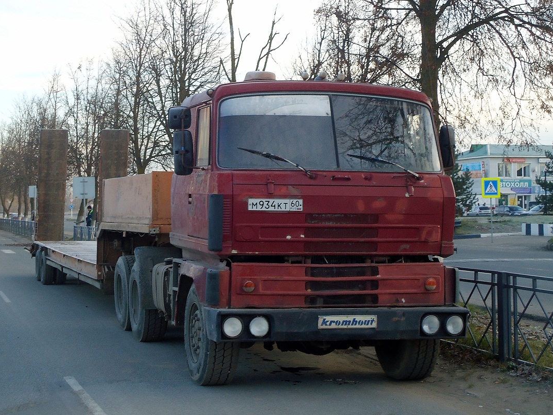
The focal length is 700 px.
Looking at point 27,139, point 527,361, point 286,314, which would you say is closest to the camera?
point 286,314

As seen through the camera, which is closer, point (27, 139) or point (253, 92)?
point (253, 92)

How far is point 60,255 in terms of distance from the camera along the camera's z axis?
1403 centimetres

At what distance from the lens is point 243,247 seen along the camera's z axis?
581 cm

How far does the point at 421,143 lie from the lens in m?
6.40

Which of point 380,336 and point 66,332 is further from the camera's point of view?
point 66,332

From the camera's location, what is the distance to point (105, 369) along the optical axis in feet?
23.6

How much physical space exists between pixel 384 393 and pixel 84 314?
6587 mm

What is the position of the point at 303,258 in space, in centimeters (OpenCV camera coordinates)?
(24, 44, 598)

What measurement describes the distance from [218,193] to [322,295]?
122cm

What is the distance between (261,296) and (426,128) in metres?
2.22

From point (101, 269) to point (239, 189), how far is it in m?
5.94

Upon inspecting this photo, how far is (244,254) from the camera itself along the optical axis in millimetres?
5840

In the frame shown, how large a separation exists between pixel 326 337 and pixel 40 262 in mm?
12445

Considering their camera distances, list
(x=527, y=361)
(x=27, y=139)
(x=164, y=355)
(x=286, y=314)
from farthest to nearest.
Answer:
(x=27, y=139) → (x=164, y=355) → (x=527, y=361) → (x=286, y=314)

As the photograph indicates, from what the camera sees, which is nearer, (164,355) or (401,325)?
(401,325)

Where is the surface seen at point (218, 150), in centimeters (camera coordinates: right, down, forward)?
(-50, -49, 607)

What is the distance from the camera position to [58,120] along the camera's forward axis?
40536 millimetres

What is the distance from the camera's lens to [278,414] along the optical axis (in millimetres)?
5445

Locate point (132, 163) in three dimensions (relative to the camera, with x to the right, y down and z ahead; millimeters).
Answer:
(-6100, -1854, 29534)

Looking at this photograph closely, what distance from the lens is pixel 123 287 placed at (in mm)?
9610

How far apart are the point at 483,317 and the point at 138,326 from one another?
4.29 meters

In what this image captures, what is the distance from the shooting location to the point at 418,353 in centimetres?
647
